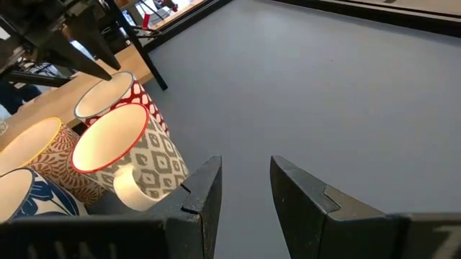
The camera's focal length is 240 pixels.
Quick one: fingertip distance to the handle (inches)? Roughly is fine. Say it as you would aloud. Five inches.
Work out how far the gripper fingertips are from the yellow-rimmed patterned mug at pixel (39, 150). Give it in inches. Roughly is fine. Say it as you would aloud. Twelve inches.
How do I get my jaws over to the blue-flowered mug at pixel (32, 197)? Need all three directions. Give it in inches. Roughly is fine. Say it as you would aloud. Left by eight inches, then down by three inches, then forward by three inches.
